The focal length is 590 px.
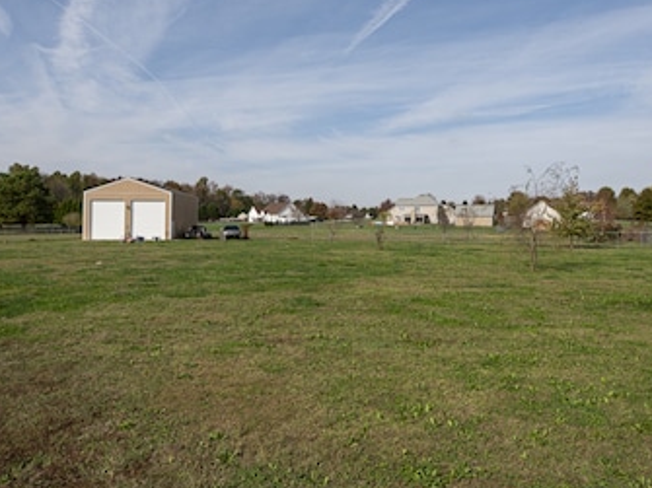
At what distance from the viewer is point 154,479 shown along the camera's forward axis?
4187 millimetres

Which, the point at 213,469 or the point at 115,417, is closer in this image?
the point at 213,469

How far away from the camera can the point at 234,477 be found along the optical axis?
4.23m

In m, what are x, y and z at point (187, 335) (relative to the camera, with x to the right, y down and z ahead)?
(-2.05, 1.34, 8.97)

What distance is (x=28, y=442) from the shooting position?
15.8 ft

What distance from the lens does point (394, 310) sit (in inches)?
442

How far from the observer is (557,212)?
25.4 metres

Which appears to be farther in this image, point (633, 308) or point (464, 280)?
point (464, 280)

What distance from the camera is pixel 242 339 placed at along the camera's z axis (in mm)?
8714

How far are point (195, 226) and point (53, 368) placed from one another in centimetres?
4111

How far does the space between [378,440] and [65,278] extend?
45.0 feet

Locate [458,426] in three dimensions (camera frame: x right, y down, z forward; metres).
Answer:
(1.13, 1.54, 5.16)

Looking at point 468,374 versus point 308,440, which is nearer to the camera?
point 308,440

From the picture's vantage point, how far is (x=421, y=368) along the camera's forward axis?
278 inches

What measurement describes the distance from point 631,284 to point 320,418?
504 inches

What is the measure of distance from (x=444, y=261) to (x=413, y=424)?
1800cm

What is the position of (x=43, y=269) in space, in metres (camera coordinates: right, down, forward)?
(-9.05, 0.76, 19.24)

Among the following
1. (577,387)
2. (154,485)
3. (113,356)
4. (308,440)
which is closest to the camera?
(154,485)

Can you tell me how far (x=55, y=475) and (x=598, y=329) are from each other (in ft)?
26.3

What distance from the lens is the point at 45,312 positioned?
36.2 feet

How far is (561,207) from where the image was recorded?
24627 mm

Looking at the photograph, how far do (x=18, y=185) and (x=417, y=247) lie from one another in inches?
1922

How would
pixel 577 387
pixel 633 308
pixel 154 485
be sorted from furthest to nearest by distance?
pixel 633 308 → pixel 577 387 → pixel 154 485
